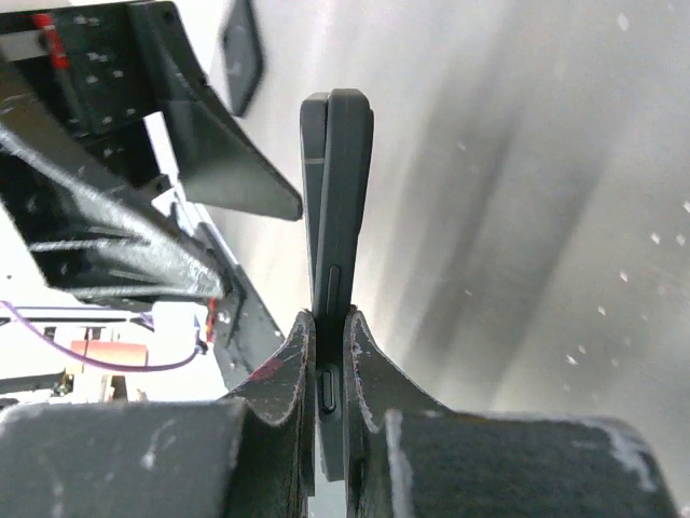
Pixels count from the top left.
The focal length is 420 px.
| farther target (the spot at (625, 45), the spot at (22, 373)) | The spot at (22, 373). |
| depth at the spot at (429, 407) | 7.4 cm. |
| range to the spot at (243, 55) | 46.2 cm. |
| camera proximity the spot at (685, 229) vs the spot at (466, 323) | The spot at (685, 229). |
